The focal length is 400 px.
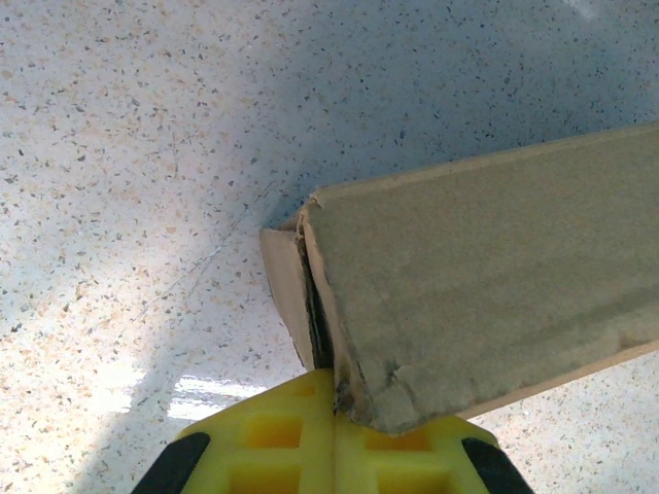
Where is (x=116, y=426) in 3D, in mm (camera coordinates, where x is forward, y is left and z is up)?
(230, 123, -104)

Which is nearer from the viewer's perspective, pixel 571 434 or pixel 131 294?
pixel 131 294

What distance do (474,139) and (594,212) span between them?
7.16 inches

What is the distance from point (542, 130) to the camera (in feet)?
0.912

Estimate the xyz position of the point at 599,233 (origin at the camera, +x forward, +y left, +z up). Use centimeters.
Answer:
(9.5, -6.5, 0.3)

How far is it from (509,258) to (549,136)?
0.238m

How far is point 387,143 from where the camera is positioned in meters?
0.253

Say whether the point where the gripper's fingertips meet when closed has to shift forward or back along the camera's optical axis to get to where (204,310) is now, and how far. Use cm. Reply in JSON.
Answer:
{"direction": "forward", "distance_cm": 14.3}

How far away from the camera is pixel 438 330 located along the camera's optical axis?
7.6 cm

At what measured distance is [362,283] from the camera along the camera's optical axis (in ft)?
0.263

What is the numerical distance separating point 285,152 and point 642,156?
0.569 ft

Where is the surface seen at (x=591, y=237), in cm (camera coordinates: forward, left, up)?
(9.4, -6.2, 0.2)

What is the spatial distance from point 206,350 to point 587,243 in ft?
0.678

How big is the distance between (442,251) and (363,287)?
0.020 meters

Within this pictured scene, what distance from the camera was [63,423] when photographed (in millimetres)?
223

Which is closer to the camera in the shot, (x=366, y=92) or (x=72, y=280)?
(x=72, y=280)

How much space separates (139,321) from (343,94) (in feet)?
0.591

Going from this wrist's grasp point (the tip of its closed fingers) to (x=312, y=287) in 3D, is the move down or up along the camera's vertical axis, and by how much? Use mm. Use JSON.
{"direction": "up", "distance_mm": 25}

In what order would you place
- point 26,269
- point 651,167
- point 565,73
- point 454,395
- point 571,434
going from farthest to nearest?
point 571,434 → point 565,73 → point 26,269 → point 651,167 → point 454,395

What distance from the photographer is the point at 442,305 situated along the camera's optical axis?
0.262ft

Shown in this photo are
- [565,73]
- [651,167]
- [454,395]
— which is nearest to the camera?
[454,395]

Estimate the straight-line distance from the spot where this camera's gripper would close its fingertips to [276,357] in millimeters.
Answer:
162

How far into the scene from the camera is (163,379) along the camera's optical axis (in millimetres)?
234

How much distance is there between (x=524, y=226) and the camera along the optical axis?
9.4 cm

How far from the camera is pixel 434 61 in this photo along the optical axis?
25.5 cm

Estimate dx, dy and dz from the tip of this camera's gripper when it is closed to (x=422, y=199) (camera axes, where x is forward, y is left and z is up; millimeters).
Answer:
(0, -20, 45)

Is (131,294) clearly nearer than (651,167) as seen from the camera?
No
